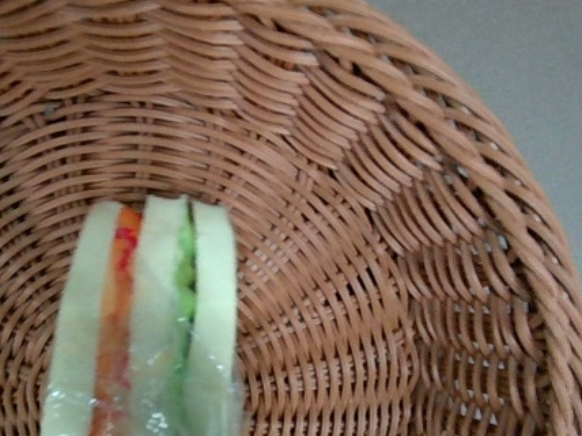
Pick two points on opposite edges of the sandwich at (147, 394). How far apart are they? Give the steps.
True size ≈ 5.3 cm
Edge pixels: (46, 389), (241, 399)
Size in pixels = √((241 − 46)² + (399 − 389)²) = 195 px
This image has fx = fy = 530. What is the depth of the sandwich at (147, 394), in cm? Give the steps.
Distance = focal length × true size / size in pixels = 530 × 5.3 / 195 = 14.4 cm
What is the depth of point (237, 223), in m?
0.189
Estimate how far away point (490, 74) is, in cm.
18.8
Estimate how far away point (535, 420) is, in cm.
16.9
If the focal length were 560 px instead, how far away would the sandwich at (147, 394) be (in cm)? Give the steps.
Distance = focal length × true size / size in pixels = 560 × 5.3 / 195 = 15.2 cm
